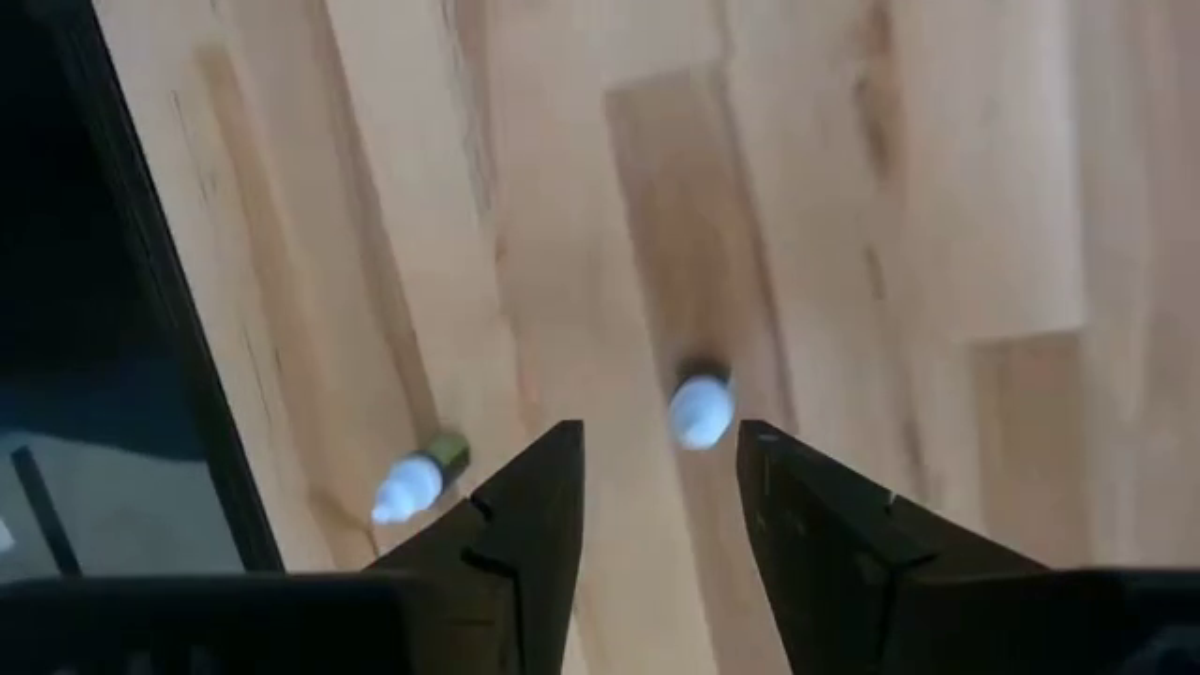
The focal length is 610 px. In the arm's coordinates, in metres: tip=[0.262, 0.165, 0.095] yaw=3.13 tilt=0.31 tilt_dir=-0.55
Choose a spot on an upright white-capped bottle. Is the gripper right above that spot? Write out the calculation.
Upright white-capped bottle: pixel (700, 407)
Spot straight below the gripper: (725, 335)
Offset right in the image ≈ -0.005 m
Offset up in the image ≈ -0.018 m
Image right, in the arm's axes = (cos(yaw), sin(yaw)) = (cos(3.13), sin(3.13)) = (-1.000, 0.012)
Image up, in the arm's axes = (-sin(yaw), cos(yaw)) = (-0.012, -1.000)
Move = offset right · image right + offset up · image up = -0.005 · (-1.000, 0.012) + (-0.018) · (-0.012, -1.000) = (0.005, 0.018) m
Target = tip + move = (0.262, 0.165) + (0.005, 0.018) = (0.267, 0.183) m
Distance to move = √(0.005² + 0.018²) = 0.019 m
Lined up (within 0.02 m)? 0.019 < 0.02, so yes
